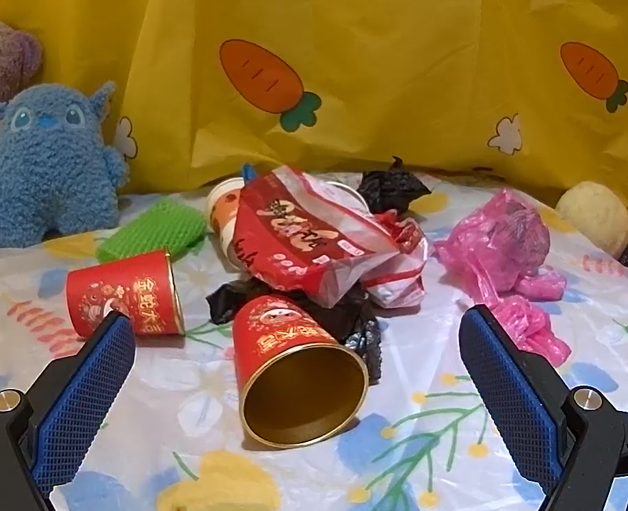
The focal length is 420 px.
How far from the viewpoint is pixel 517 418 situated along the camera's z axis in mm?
80

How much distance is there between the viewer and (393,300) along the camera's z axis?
1.108 feet

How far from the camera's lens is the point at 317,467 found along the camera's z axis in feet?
0.71

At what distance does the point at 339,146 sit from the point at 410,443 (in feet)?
1.46

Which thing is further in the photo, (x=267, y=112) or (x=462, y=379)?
(x=267, y=112)

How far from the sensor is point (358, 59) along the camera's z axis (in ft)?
1.67

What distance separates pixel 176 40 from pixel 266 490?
444mm

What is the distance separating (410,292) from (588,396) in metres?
0.27

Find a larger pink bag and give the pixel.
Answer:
(501, 237)

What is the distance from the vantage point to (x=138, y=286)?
28.0 centimetres

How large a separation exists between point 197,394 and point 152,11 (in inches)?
15.95

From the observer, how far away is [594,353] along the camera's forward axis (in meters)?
0.29

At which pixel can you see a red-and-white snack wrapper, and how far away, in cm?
(309, 237), 29.9 cm

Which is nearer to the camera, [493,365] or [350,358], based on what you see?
[493,365]

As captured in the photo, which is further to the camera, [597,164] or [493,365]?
[597,164]

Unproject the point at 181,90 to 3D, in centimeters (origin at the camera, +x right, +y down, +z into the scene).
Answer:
(-15.4, -18.9, 44.0)

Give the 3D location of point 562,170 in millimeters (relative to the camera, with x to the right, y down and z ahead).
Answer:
(429, -132, 614)

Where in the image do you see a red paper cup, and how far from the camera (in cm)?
(295, 381), 25.3 cm

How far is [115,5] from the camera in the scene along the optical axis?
0.43m

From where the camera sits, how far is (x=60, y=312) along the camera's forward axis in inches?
12.40
